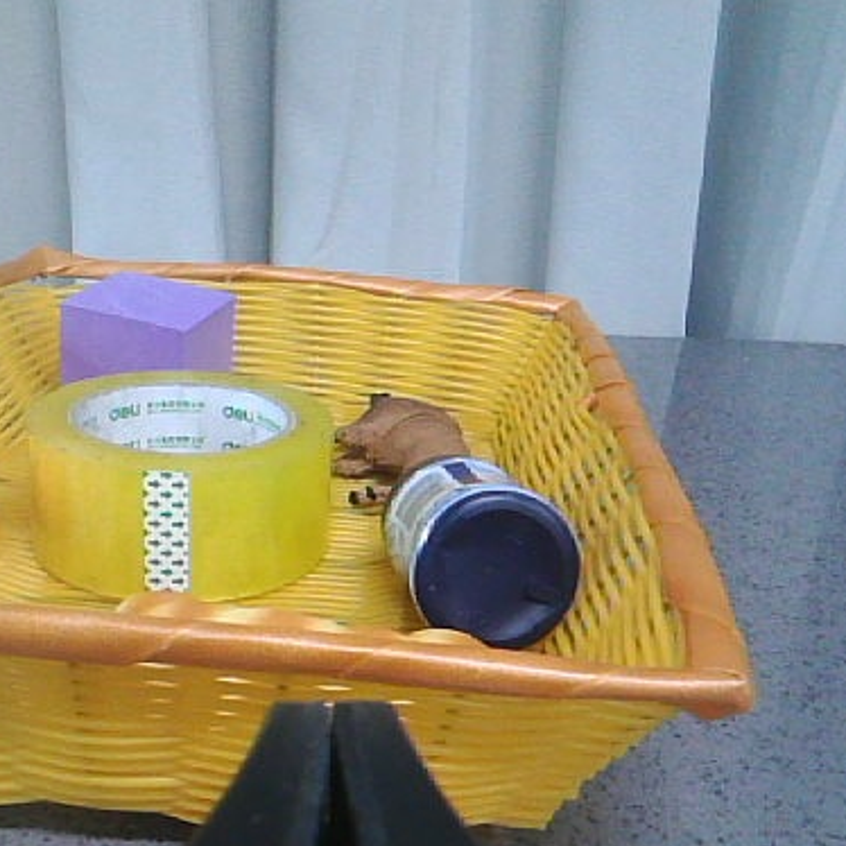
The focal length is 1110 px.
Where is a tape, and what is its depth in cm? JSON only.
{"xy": [182, 480], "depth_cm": 35.3}
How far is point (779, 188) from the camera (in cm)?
71.1
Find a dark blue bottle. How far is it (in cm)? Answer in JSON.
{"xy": [485, 564], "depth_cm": 31.3}
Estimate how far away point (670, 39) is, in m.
0.665
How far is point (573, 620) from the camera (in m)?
0.319
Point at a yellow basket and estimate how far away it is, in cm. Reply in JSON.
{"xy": [564, 360], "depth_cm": 50.1}
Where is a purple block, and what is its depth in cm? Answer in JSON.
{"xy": [145, 329], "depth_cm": 47.7}
